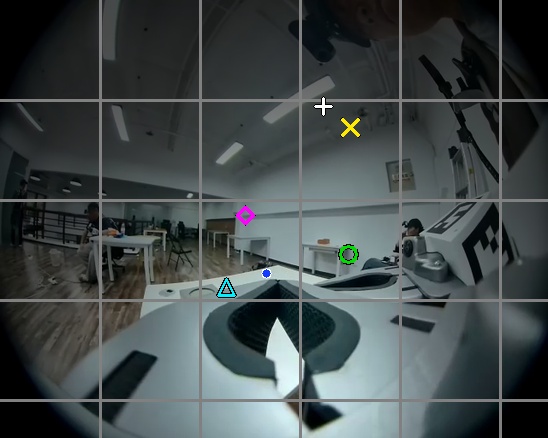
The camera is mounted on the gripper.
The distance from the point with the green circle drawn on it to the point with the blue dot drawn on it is 221 cm.
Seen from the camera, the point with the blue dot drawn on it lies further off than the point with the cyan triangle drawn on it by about 22 cm.
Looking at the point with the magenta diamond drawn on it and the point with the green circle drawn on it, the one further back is the point with the magenta diamond drawn on it.
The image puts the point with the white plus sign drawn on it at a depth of 193 cm.
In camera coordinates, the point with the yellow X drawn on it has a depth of 214 cm.
